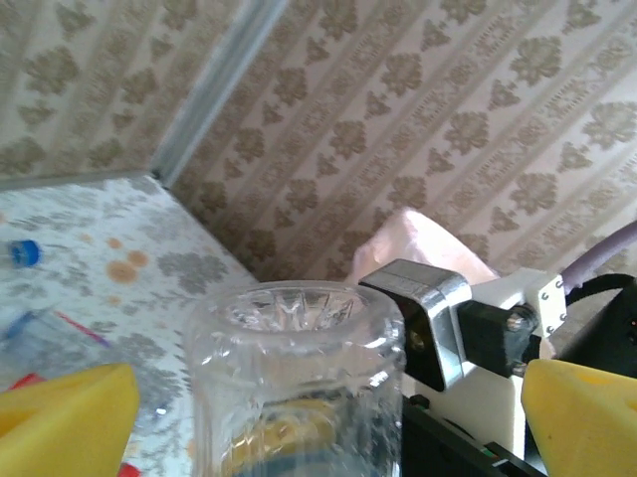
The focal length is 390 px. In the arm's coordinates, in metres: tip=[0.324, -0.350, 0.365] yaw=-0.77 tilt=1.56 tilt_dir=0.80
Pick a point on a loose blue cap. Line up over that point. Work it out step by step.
Loose blue cap: pixel (22, 253)
Spot straight below the gripper: (325, 384)
Gap right in the picture ~ -0.188 m
Gap up in the picture ~ 0.287 m
Picture right, in the arm's axes = (cos(yaw), sin(yaw)) = (cos(-0.77), sin(-0.77)) = (0.718, -0.696)
Picture up, in the arm's axes = (-sin(yaw), cos(yaw)) = (0.696, 0.718)
Move = gap right * picture right + gap up * picture up = -0.188 * (0.718, -0.696) + 0.287 * (0.696, 0.718) = (0.065, 0.337) m
Target = tip + move = (0.324, -0.350) + (0.065, 0.337) = (0.389, -0.013) m
Distance to move = sqrt(0.065**2 + 0.337**2) = 0.343 m
Lined up to begin with (within 0.02 m)? 0.343 >= 0.02, so no
